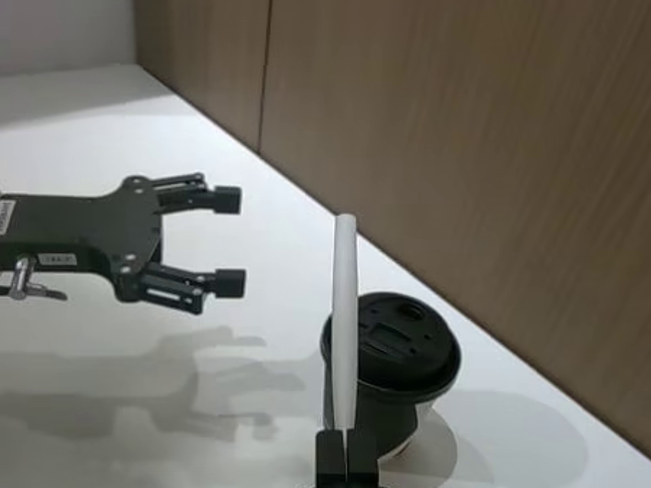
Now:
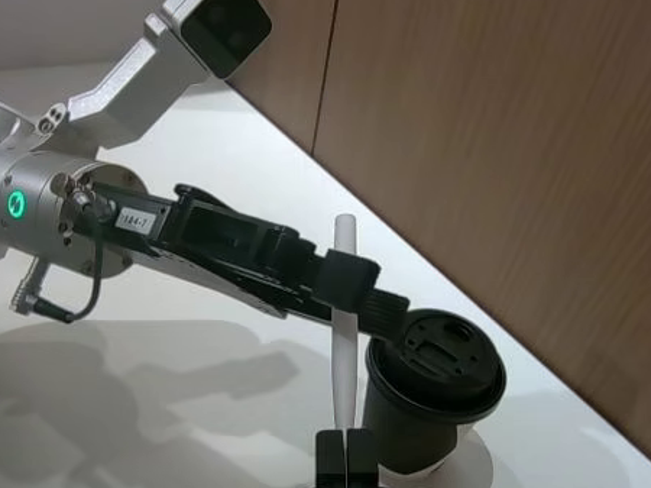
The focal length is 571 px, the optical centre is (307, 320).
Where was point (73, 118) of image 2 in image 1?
moved
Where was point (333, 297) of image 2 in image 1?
moved
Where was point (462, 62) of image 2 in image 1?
[396, 52]
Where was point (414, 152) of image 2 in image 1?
[358, 144]
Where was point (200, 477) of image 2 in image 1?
[165, 479]
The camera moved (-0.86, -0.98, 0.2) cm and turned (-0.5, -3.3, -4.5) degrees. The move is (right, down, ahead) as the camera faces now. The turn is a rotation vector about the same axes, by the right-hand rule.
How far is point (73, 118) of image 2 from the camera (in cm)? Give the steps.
Same point in image 1: it moved, so can't triangulate
Depth by eye ≈ 30.7 cm
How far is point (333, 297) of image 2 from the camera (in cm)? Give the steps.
Same point in image 1: it moved, so can't triangulate
Depth by eye ≈ 22.4 cm
